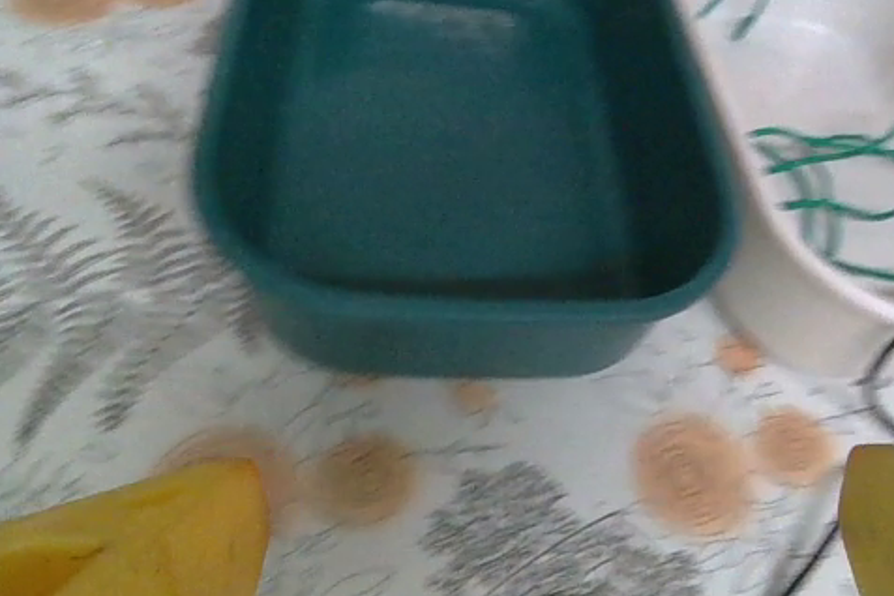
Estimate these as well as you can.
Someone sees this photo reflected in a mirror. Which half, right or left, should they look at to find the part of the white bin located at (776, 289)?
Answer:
left
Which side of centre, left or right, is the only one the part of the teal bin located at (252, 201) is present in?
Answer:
left
